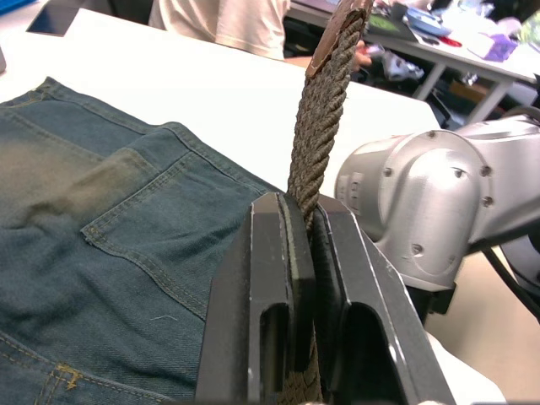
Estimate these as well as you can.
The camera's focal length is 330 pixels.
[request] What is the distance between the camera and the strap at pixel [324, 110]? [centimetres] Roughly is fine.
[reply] 8 cm
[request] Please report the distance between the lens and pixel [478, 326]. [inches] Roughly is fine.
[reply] 12 in
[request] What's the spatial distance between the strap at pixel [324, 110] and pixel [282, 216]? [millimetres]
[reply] 27 mm
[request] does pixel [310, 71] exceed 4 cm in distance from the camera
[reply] yes
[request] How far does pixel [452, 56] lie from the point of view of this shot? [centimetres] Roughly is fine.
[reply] 114 cm
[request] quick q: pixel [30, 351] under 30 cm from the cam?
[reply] yes
